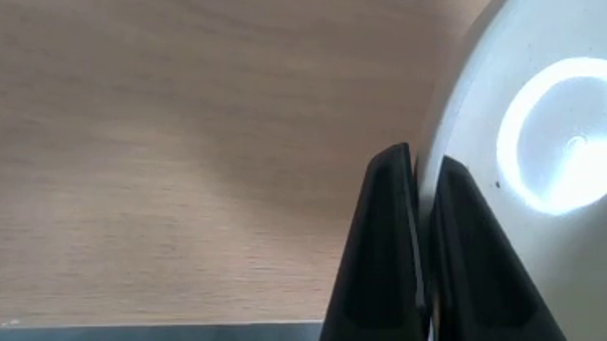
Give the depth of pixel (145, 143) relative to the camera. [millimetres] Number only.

176

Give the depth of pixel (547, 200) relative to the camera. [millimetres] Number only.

164

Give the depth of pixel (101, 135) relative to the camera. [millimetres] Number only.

172

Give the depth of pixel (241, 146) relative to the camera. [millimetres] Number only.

186

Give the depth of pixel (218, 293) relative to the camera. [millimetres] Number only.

173

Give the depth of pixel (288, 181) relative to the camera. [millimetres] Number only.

190

